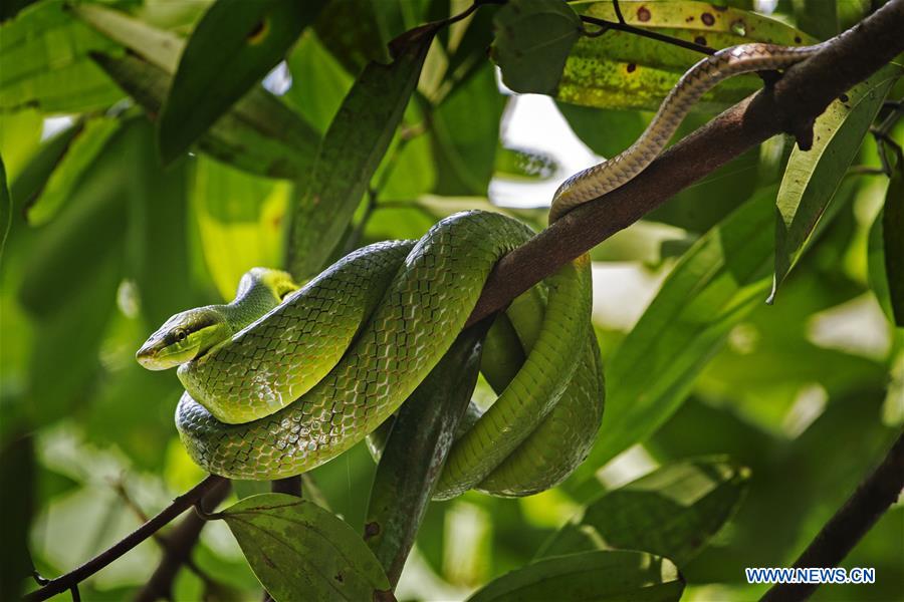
- Width across the thin twig seen at (643, 33), please. In centimeters, please. Leave out the unit.
= 0.3
- Width across the green leaf seen at (684, 328), please. In centimeters, please. Leave out the unit.
= 4.4
- From where this photo was taken, how far away is the green leaf seen at (684, 328) (centimeters)? Leave out the unit.
= 78.8
- Estimate the camera's range to the thin twig seen at (643, 33). In centimeters, please. Leave out the unit.
= 64.0
